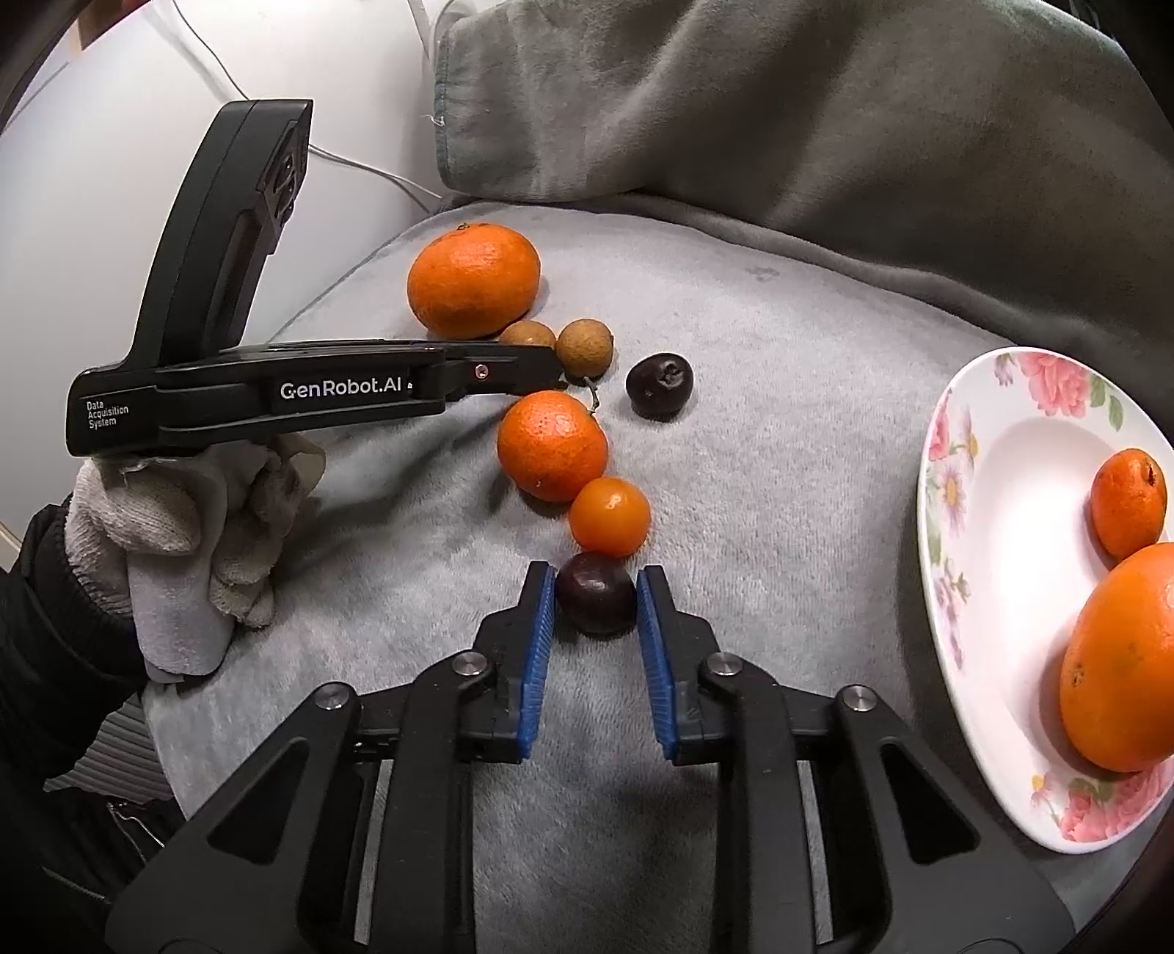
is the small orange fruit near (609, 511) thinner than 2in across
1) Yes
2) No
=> 1
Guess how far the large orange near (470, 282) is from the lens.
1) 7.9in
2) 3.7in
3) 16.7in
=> 1
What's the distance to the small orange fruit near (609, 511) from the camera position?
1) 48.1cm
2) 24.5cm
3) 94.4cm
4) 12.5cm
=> 4
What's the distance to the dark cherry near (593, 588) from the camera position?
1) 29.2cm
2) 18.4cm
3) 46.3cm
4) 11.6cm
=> 4
